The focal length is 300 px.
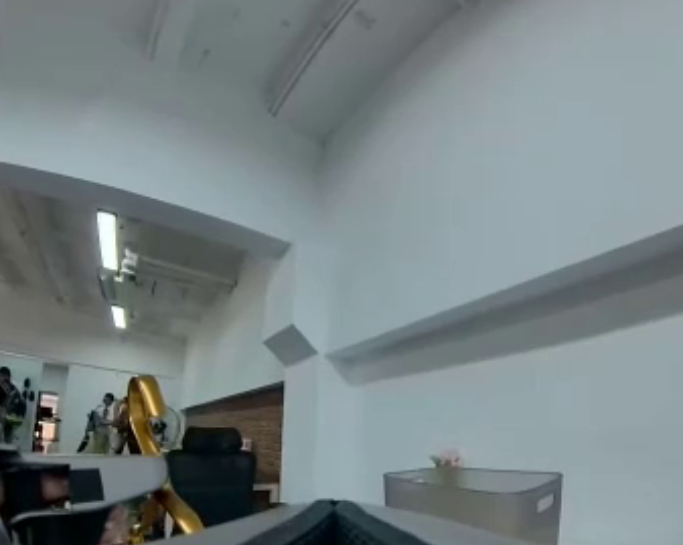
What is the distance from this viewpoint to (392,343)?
1.33m

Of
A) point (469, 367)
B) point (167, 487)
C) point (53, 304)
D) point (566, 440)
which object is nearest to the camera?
point (167, 487)

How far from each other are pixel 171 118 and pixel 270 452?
96.18 inches

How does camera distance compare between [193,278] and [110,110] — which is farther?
[193,278]

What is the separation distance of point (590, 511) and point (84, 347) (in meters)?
7.51

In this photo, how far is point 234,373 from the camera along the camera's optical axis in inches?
115.92

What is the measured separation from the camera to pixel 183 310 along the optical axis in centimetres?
529.3

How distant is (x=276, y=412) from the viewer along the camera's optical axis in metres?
2.18

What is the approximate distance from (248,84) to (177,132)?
2.717 feet

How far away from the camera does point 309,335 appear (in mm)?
1508

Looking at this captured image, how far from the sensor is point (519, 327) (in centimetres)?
89.6

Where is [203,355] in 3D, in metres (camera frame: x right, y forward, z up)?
(-2.264, 4.556, -1.283)

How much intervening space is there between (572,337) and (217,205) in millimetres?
1688

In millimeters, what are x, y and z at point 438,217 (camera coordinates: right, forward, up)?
(363, 1149, 213)

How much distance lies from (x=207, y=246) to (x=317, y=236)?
2.46 meters

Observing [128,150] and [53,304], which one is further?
[53,304]

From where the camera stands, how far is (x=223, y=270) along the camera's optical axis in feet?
13.24

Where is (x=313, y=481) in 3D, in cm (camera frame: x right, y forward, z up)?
(-13.1, 118.7, -96.2)

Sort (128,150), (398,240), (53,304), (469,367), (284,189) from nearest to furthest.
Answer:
(469,367)
(398,240)
(128,150)
(284,189)
(53,304)

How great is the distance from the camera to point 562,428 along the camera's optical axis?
0.67 metres

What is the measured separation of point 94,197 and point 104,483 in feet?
5.92

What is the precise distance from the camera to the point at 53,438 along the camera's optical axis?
12.813ft

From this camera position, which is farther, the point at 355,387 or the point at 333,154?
the point at 333,154
